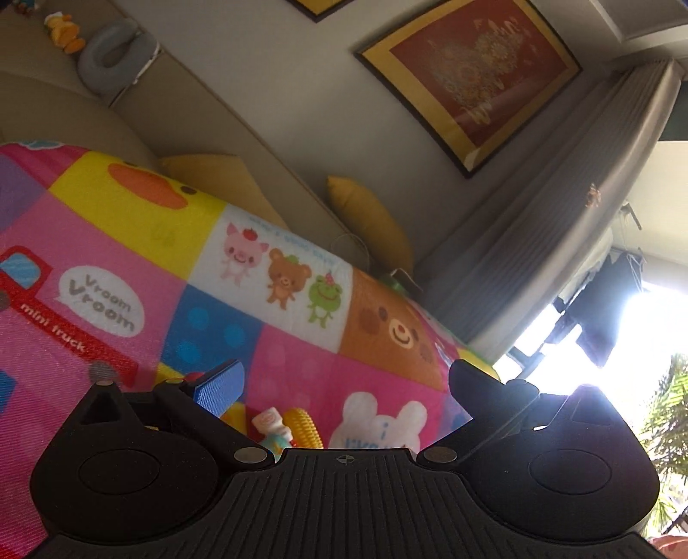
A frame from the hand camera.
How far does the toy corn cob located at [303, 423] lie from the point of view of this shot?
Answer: About 11.7 inches.
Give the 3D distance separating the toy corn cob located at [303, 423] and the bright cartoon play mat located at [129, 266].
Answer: Just about 9.1 inches.
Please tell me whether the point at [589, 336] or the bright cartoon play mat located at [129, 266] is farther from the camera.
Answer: The point at [589, 336] is further away.
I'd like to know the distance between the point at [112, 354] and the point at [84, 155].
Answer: Looks like 9.4 inches.
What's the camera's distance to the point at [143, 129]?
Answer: Maybe 32.3 inches.
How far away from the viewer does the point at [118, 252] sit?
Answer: The point at [118, 252] sits about 10.1 inches away.
